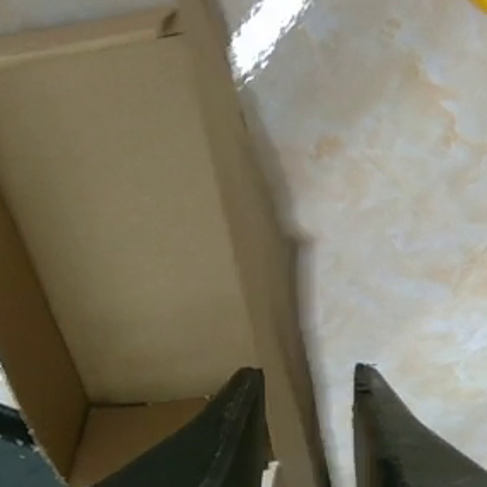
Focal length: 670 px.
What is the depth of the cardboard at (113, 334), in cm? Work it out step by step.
True size ≈ 14.2 cm
Edges: (4, 368), (294, 280)
Size in the image = √((294 − 4)² + (368 − 280)²) = 303 px
Distance = focal length × true size / size in the image = 670 × 14.2 / 303 = 31.4 cm
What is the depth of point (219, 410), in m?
0.11
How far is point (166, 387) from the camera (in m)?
0.34
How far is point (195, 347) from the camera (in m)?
0.33
